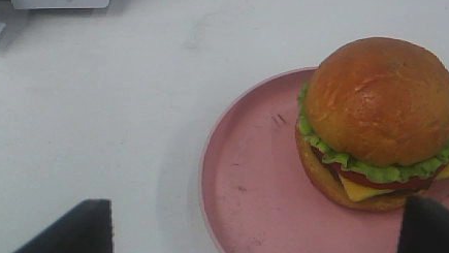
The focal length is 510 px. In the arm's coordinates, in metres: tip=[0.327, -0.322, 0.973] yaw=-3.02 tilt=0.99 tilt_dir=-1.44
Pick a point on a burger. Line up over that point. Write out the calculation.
Burger: pixel (381, 122)
Where the gripper would land: below the picture
Error right in the picture ≈ 0.084 m
Error up in the picture ≈ 0.135 m
Picture right, in the arm's axes = (cos(yaw), sin(yaw)) = (cos(-3.02), sin(-3.02)) = (-0.993, -0.121)
Picture up, in the arm's axes = (-sin(yaw), cos(yaw)) = (0.121, -0.993)
Move = error right × picture right + error up × picture up = 0.084 × (-0.993, -0.121) + 0.135 × (0.121, -0.993) = (-0.067, -0.144) m
Goal = tip + move = (0.327, -0.322) + (-0.067, -0.144) = (0.260, -0.466) m
Distance to move = √((-0.067)² + (-0.144)²) = 0.159 m
Lined up to begin with (within 0.02 m)? 0.159 ≥ 0.02, so no
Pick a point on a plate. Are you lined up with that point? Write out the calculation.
Plate: pixel (255, 215)
Where the gripper would land: below the picture
Error right in the picture ≈ 0.006 m
Error up in the picture ≈ 0.110 m
Picture right, in the arm's axes = (cos(yaw), sin(yaw)) = (cos(-3.02), sin(-3.02)) = (-0.993, -0.121)
Picture up, in the arm's axes = (-sin(yaw), cos(yaw)) = (0.121, -0.993)
Move = error right × picture right + error up × picture up = 0.006 × (-0.993, -0.121) + 0.110 × (0.121, -0.993) = (0.007, -0.110) m
Goal = tip + move = (0.327, -0.322) + (0.007, -0.110) = (0.334, -0.432) m
Distance to move = √(0.007² + (-0.110)²) = 0.110 m
Lined up (within 0.02 m)? 0.110 ≥ 0.02, so no
